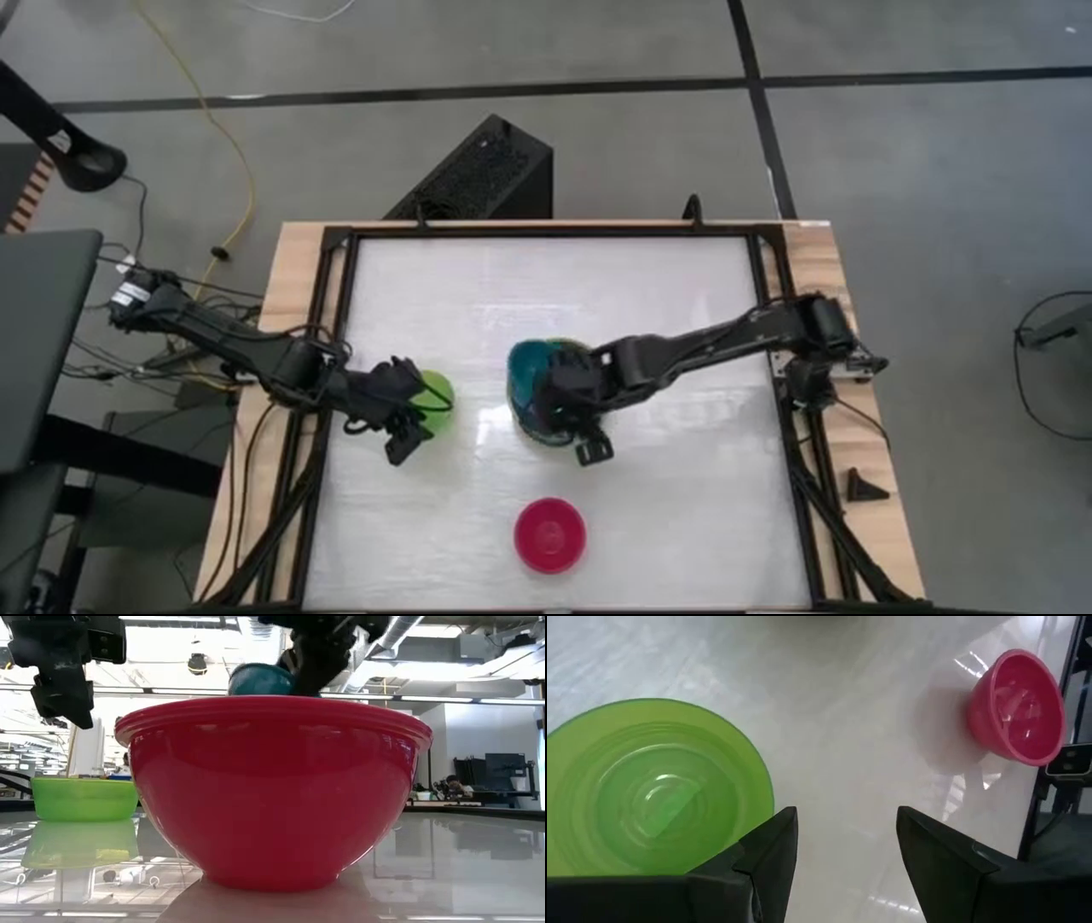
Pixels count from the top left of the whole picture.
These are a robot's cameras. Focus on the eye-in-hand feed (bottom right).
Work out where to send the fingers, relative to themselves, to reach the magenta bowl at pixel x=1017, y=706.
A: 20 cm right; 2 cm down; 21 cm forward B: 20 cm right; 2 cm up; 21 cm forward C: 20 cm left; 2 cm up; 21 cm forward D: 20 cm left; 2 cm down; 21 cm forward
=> B: 20 cm right; 2 cm up; 21 cm forward
